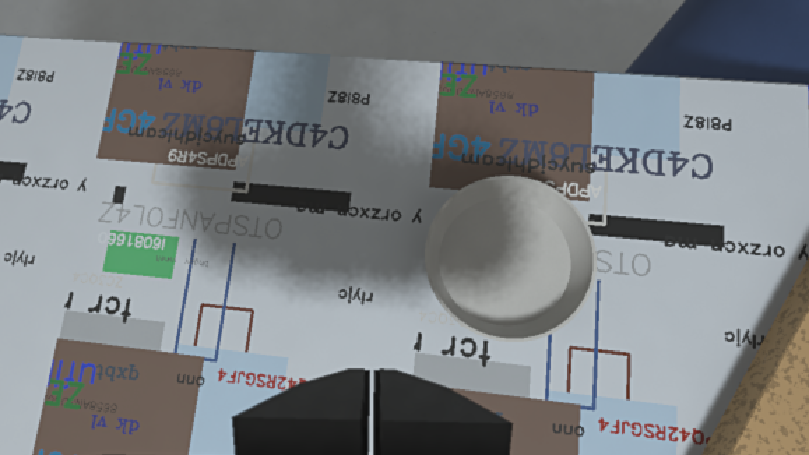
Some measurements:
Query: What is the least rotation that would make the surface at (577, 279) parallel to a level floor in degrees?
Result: 61
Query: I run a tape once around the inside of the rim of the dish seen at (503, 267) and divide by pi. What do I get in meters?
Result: 0.06
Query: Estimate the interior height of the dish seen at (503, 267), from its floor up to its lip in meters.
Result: 0.01
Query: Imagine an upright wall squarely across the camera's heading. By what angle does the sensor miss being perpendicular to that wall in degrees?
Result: 13
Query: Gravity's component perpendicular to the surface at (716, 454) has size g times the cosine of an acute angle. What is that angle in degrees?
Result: 90
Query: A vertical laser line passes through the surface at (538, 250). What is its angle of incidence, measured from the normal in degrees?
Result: 0
